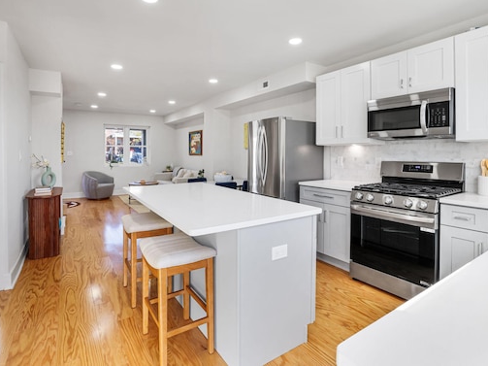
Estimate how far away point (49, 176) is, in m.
3.922
